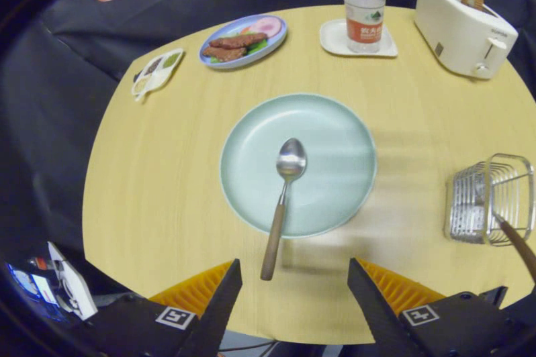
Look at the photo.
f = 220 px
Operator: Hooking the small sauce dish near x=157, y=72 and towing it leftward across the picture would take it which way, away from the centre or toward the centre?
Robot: away from the centre
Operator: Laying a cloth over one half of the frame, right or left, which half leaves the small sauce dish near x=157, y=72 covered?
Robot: left
